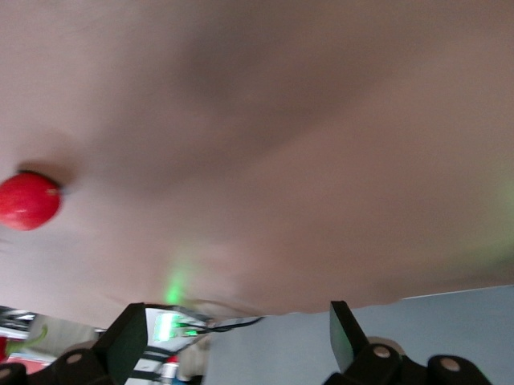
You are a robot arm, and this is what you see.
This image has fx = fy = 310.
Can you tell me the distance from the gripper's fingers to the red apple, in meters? Around 0.369 meters
